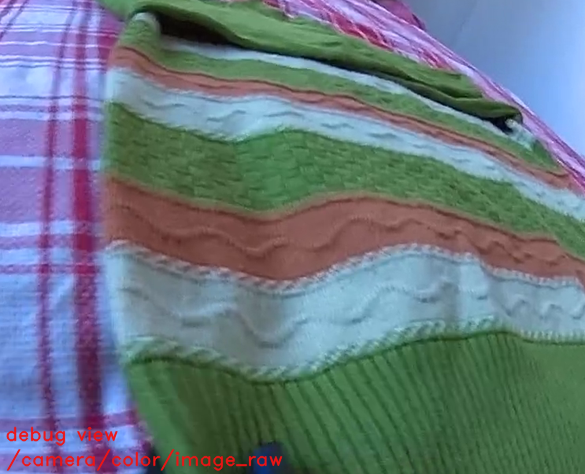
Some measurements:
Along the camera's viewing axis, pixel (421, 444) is 12.6 centimetres out.
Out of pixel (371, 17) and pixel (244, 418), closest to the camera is pixel (244, 418).
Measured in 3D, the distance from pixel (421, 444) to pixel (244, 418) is 5.3 centimetres.
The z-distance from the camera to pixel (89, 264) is 13.2 centimetres.
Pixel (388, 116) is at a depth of 30.5 centimetres.
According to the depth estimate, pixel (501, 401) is 15.1 centimetres from the camera.
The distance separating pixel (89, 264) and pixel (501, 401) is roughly 14.2 centimetres.
